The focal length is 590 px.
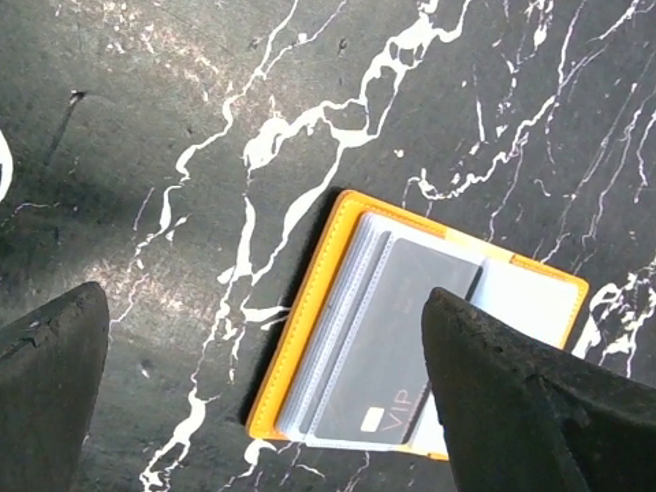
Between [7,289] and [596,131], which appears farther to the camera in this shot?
[596,131]

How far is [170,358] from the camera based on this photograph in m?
0.211

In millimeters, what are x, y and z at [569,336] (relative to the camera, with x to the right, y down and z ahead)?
(125, 47, 323)

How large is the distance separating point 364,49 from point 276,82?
0.037 m

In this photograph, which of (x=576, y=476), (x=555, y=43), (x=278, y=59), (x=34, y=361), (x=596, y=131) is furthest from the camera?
(x=596, y=131)

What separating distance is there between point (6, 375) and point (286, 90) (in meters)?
0.142

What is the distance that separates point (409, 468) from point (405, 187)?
139 millimetres

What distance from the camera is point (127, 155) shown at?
184mm

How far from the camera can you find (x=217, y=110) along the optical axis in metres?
0.194

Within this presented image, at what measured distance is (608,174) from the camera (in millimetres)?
301

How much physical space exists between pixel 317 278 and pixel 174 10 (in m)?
0.107

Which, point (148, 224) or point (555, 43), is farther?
point (555, 43)

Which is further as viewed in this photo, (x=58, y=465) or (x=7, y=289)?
(x=7, y=289)

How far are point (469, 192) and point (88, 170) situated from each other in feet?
0.517

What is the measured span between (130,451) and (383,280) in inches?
4.52

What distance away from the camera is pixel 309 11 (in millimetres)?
200

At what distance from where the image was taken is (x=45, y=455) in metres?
0.106

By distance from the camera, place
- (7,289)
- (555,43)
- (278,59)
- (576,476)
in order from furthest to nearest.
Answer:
(555,43) → (278,59) → (7,289) → (576,476)

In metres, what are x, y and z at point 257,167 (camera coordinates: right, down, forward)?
(-0.025, -0.028, 0.207)

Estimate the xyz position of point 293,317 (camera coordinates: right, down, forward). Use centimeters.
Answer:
(-1.4, 2.7, 22.6)

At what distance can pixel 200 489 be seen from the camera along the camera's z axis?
0.769ft

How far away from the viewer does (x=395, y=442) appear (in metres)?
0.262

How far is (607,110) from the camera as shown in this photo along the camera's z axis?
28.7cm
